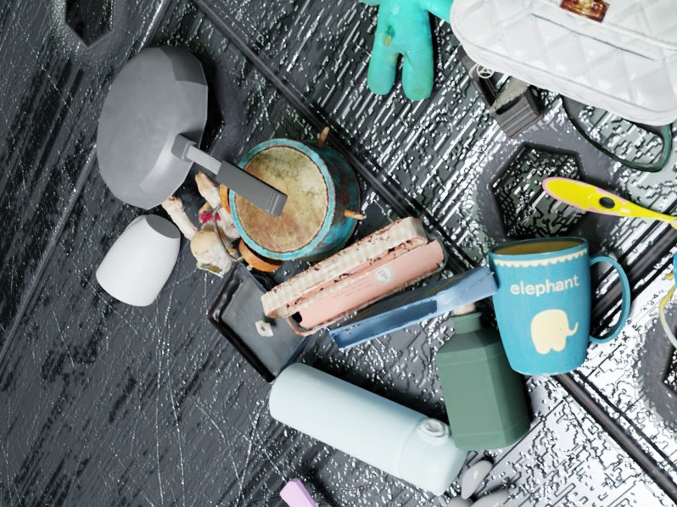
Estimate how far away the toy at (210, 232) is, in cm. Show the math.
Endpoints: (173, 195), (221, 276)
Physical span ≈ 10.0 cm
Span in the image = √((221 − 173)² + (276 − 195)²) = 94 px
Focal length ≈ 780 px
Distance = focal length × physical span / span in the image = 780 × 10.0 / 94 = 83.0 cm
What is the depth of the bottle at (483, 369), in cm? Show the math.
Endpoints: (465, 306), (500, 449)
Physical span ≈ 13.2 cm
Span in the image = √((500 − 465)² + (449 − 306)²) = 147 px
Distance = focal length × physical span / span in the image = 780 × 13.2 / 147 = 70.0 cm
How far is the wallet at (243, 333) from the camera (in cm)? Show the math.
Endpoints: (223, 279), (298, 358)
Physical span ≈ 11.8 cm
Span in the image = √((298 − 223)² + (358 − 279)²) = 109 px
Distance = focal length × physical span / span in the image = 780 × 11.8 / 109 = 84.4 cm
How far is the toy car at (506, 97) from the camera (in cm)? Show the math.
Endpoints: (462, 50), (520, 132)
Physical span ≈ 8.5 cm
Span in the image = √((520 − 462)² + (132 − 50)²) = 100 px
Distance = focal length × physical span / span in the image = 780 × 8.5 / 100 = 66.3 cm
